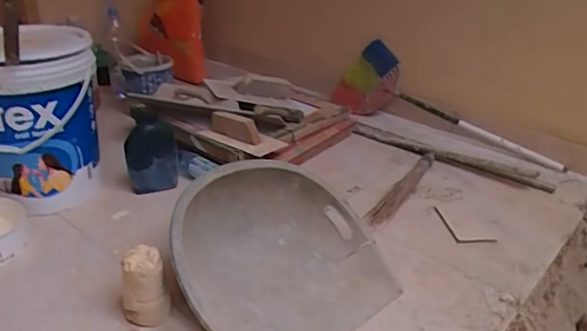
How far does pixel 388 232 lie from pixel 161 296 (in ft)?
1.813

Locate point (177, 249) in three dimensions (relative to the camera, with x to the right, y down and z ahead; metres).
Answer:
(-0.203, 0.148, 0.872)

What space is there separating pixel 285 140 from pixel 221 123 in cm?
19.7

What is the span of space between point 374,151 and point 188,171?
0.590 m

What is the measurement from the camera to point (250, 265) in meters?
1.075

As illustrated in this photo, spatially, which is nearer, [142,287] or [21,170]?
[142,287]

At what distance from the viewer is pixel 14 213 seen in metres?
1.182

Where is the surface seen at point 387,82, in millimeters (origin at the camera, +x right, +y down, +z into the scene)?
(365, -323, 1950)

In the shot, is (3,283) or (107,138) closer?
(3,283)

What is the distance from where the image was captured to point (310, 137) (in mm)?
1508

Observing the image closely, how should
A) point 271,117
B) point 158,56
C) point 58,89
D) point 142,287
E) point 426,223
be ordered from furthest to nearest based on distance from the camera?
point 158,56 > point 271,117 > point 426,223 > point 58,89 > point 142,287

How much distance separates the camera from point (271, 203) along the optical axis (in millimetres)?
1133

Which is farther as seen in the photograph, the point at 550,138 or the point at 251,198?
the point at 550,138

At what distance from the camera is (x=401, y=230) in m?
1.214

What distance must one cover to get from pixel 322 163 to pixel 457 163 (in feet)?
1.395

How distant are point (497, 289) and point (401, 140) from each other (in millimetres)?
727

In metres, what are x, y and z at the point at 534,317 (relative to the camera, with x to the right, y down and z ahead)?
(0.473, 0.297, 0.980)

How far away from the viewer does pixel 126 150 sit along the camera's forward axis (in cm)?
136.3

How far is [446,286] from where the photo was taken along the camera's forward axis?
3.480 feet

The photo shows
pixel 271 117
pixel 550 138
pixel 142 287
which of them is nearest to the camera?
pixel 142 287

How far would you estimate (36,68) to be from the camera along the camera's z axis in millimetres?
1087

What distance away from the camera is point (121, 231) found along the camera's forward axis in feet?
3.903

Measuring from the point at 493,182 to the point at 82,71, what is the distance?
114.5 cm
